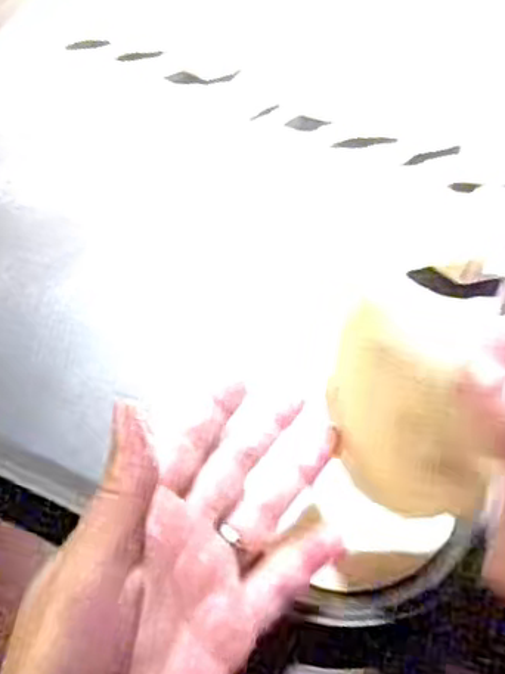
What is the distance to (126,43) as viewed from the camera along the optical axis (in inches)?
20.81

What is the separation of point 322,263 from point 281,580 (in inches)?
7.66

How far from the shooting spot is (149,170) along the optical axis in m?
0.482

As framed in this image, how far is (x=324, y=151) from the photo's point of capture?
0.506m

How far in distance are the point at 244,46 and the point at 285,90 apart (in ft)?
0.152

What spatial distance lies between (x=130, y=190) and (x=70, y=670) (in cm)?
28.1

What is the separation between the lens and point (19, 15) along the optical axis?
1.733ft

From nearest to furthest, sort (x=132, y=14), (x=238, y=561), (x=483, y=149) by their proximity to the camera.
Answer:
(x=238, y=561), (x=483, y=149), (x=132, y=14)

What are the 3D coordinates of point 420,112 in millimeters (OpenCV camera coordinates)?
(99, -133, 514)

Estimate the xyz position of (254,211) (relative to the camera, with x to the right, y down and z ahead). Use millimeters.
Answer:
(1, -70, 479)

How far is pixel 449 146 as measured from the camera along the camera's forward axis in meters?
0.502

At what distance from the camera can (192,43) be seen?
537 millimetres

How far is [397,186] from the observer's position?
1.619ft

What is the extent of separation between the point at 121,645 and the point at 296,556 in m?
0.077

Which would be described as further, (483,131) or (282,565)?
(483,131)

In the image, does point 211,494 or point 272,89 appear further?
point 272,89

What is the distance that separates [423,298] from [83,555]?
0.233 meters

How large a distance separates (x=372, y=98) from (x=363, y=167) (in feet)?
0.165

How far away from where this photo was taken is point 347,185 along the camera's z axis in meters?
0.494

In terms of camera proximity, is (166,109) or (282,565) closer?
(282,565)

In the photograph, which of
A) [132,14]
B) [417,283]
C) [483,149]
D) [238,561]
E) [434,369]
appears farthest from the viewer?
[132,14]

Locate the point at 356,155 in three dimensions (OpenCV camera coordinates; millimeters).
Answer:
(60, -106, 504)

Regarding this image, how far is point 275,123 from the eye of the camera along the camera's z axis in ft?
1.681
